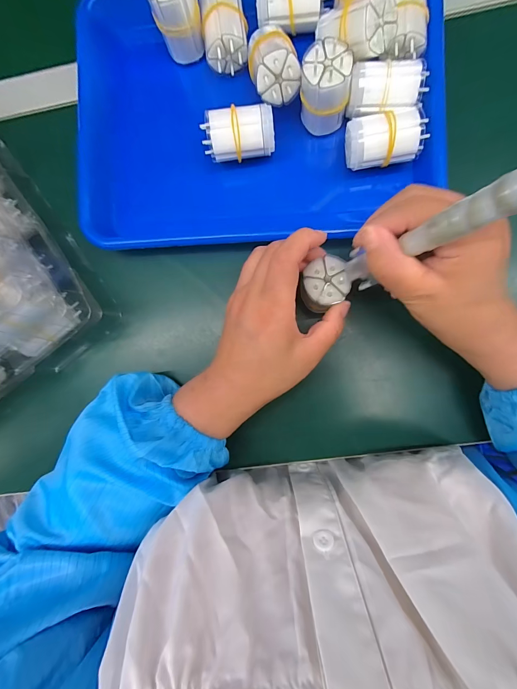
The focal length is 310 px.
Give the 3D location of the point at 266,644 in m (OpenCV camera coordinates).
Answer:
(0.004, 0.145, 0.149)

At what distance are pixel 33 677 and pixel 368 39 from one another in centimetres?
46.6

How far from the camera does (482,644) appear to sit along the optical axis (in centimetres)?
12.7

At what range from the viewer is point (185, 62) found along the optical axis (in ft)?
1.024

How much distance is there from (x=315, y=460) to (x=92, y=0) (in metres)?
0.486

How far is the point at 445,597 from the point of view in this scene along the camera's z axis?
14.5 centimetres

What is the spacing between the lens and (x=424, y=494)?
0.194m

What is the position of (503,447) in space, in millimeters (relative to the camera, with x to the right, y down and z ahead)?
(202, 85, 249)

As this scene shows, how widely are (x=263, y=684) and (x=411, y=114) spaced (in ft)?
1.266

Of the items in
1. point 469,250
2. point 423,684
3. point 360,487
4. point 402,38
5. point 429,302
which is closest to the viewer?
point 423,684

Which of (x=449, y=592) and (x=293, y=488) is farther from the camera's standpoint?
(x=293, y=488)

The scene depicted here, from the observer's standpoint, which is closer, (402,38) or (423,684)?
(423,684)

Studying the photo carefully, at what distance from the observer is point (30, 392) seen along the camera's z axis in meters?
0.354

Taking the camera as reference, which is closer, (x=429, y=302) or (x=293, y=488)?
(x=429, y=302)

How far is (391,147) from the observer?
0.848ft

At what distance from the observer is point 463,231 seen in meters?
0.152

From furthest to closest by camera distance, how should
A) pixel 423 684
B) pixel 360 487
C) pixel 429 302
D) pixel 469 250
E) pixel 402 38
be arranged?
pixel 402 38 > pixel 360 487 > pixel 429 302 > pixel 469 250 > pixel 423 684

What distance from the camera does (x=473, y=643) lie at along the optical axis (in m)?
0.128

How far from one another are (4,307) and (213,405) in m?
0.173

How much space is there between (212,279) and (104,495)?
0.213 m

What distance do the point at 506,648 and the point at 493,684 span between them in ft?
0.048

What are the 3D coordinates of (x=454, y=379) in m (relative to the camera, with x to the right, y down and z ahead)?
(0.189, 0.034, 0.293)

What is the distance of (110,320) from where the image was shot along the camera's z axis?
1.061ft
